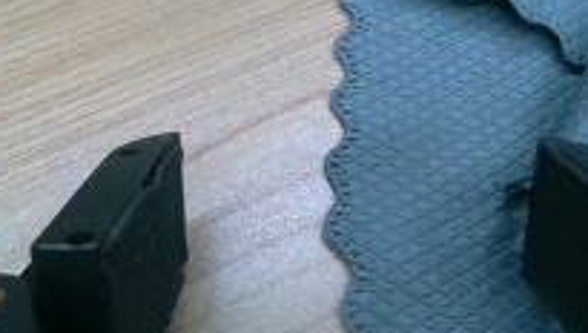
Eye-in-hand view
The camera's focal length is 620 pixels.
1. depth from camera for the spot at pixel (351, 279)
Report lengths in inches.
4.2 in.
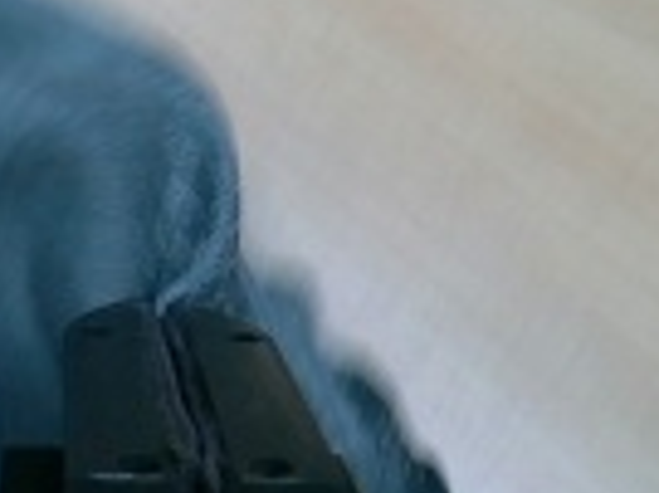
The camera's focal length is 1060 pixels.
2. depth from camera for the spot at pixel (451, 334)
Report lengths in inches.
5.1 in.
